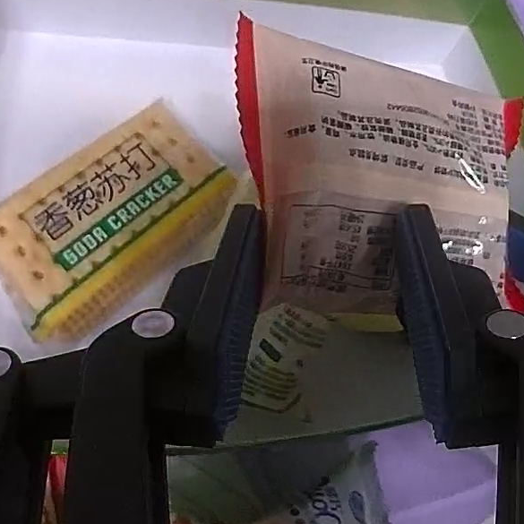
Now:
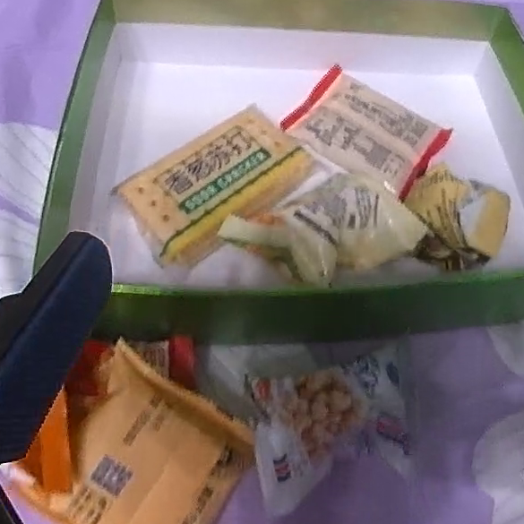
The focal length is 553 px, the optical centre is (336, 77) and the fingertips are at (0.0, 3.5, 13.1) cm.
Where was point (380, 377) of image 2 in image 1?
[342, 517]
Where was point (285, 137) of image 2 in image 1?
[202, 151]
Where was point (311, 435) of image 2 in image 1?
out of view
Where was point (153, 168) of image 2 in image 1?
[20, 197]
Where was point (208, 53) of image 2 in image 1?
[103, 22]
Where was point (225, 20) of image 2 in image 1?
out of view
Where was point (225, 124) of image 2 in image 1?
[121, 129]
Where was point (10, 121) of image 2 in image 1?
out of view
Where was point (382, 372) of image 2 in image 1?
[344, 508]
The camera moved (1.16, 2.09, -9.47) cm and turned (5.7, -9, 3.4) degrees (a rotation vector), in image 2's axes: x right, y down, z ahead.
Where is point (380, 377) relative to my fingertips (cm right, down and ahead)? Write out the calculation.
In image 1: (342, 517)
Lens distortion: too large to triangulate
Estimated depth ≈ 21.0 cm
Right of the camera ≈ 1.9 cm
Down from the camera ≈ 12.8 cm
Offset = (right, down, depth) - fingertips = (1.9, 12.8, 21.0) - (0.0, 3.5, 13.1) = (1.9, 9.3, 7.9) cm
Would the fingertips close on that exact spot? no
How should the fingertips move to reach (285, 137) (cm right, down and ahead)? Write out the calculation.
In image 1: (202, 151)
Lens distortion: small
Corrected for the turn = (202, 151) rotated by (-5.7, 9, -3.4) degrees = (296, 211)
Parallax in y = 211 - 137 = 74 px
Pixels from centre = 211 - 77 = 134 px
Depth = (focal length · move down - pixels from centre · move ahead) / parallax = (553 · 2.09 - 134 · (-9.47)) / 74 = (1155.77 - (-1268.98)) / 74 = 2424.75 / 74 = 32.8 cm
Right of the camera = (x - centre x) · depth / focal length = (285 - 336) · 32.8 / 553 = -3.0 cm
Down from the camera = (y - centre y) · depth / focal length = (137 - 77) · 32.8 / 553 = 3.6 cm
Offset = (right, down, depth) - fingertips = (-3.0, 3.6, 32.8) - (0.0, 3.5, 13.1) = (-3.0, 0.1, 19.7) cm
Would the fingertips close on that exact spot? no
